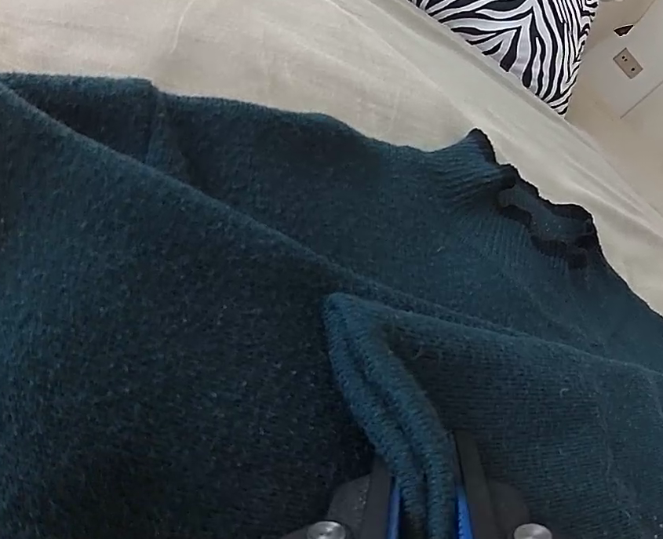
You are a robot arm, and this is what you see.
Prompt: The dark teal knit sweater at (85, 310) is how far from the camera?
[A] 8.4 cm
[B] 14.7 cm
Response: [A]

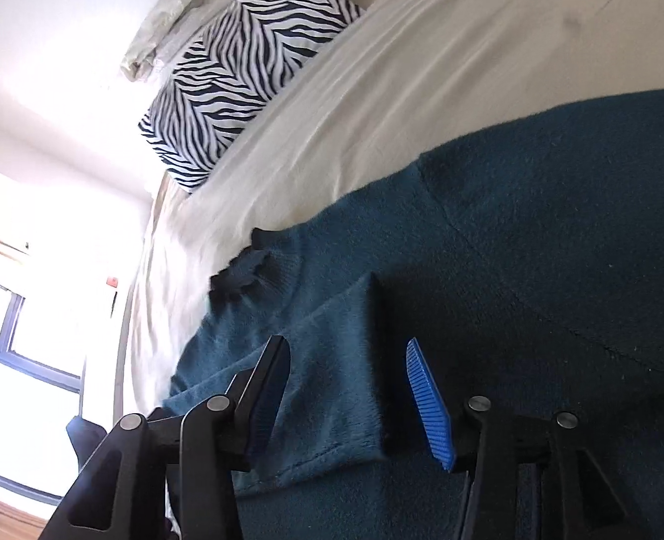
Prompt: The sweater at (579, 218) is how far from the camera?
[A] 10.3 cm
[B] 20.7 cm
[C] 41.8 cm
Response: [A]

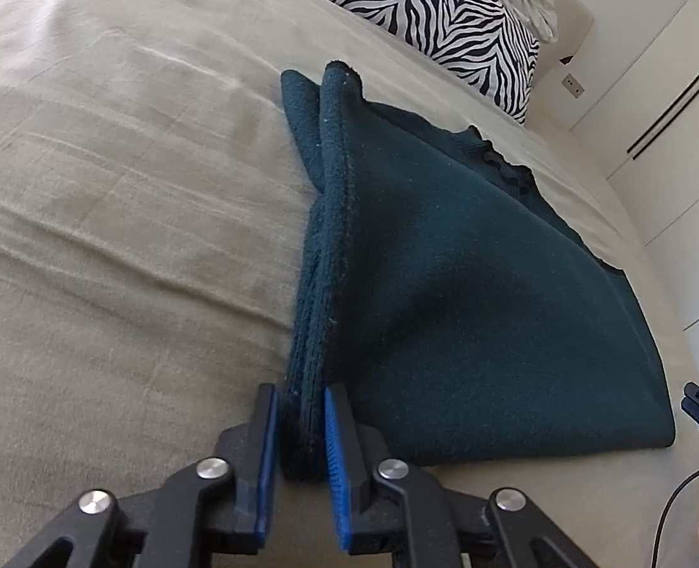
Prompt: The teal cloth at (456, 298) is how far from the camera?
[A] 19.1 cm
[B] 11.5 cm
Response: [A]

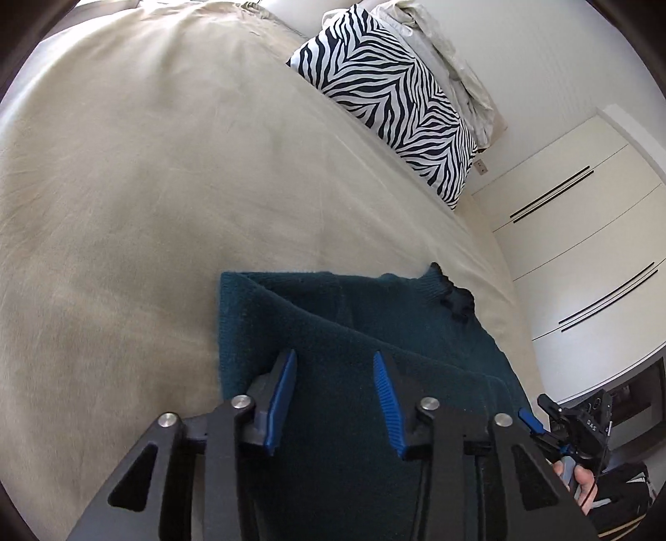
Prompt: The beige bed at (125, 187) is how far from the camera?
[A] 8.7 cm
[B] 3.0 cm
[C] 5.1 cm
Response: [A]

